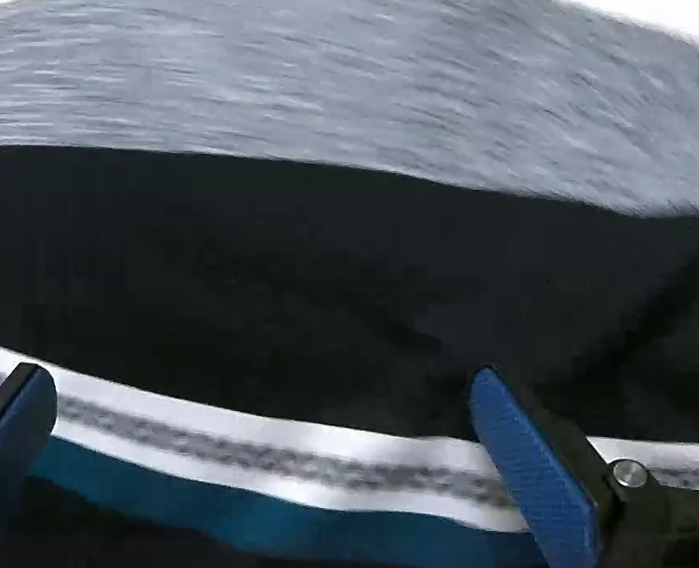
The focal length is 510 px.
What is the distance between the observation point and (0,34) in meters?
0.166

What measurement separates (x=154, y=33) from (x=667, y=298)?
210 mm

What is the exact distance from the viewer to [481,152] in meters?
0.160

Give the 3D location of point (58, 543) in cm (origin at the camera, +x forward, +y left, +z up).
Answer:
(13.5, 9.3, -9.4)

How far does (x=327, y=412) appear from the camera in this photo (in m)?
0.148

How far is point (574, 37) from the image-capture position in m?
0.159

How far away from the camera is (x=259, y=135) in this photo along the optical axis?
16.0 centimetres

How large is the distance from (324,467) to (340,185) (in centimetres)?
8.7

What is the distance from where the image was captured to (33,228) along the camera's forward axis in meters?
0.159

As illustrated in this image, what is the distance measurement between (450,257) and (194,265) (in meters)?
0.081

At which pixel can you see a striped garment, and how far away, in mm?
(258, 71), 163 mm

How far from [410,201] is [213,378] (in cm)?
8.2

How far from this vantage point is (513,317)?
0.495 ft

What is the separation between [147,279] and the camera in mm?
155

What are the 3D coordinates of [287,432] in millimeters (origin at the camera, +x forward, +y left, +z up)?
(146, 17, -45)
